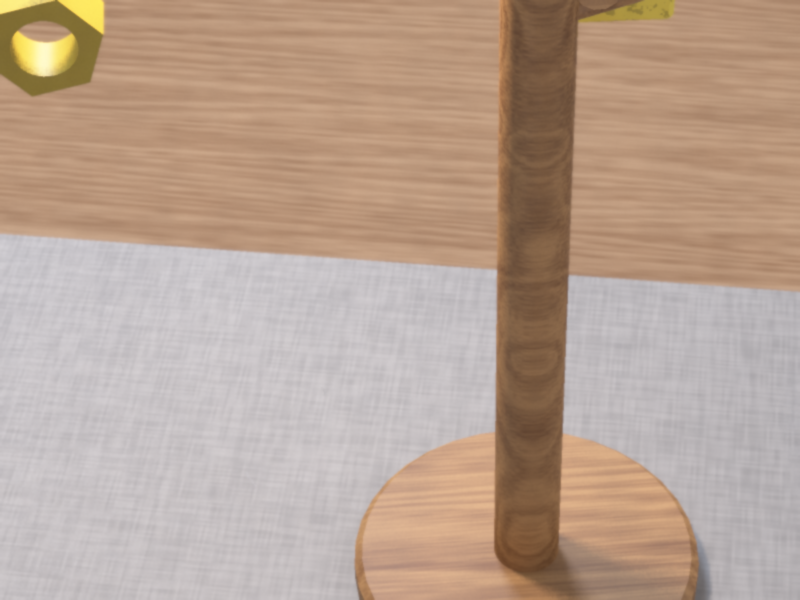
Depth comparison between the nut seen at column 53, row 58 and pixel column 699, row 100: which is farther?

Pixel column 699, row 100

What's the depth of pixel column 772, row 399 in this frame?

Roughly 99.3 cm

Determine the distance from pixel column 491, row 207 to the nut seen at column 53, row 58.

Roughly 158.1 cm

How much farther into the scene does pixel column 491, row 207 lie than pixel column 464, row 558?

Roughly 139.2 cm

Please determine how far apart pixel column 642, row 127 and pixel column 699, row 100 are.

Roughly 7.3 cm

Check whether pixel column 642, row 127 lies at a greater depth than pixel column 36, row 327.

Yes

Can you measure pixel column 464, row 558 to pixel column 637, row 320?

Roughly 16.5 cm

